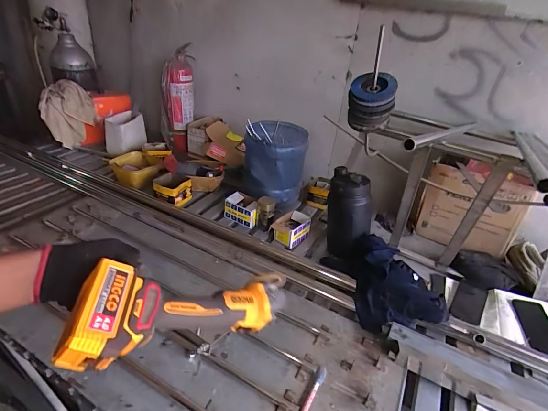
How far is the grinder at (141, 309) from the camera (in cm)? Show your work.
Opposite edges: (72, 307), (268, 324)
Physical span: about 29.3 cm
Span in the image = sqrt((268 - 72)^2 + (324 - 307)^2) = 197 px
Focal length: about 320 px
Depth = focal length * physical span / span in the image = 320 * 29.3 / 197 = 47.6 cm
